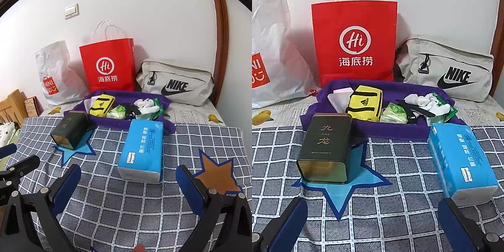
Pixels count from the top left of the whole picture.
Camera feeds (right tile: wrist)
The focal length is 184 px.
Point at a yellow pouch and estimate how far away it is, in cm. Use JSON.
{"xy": [365, 102], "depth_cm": 40.8}
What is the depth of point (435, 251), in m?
0.229
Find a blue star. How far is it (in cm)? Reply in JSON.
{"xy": [346, 184], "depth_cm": 30.7}
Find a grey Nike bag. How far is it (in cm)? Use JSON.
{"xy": [451, 71], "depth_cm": 48.8}
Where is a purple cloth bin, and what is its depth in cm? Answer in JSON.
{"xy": [328, 95], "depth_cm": 42.0}
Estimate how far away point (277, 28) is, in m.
0.324
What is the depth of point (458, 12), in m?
0.490
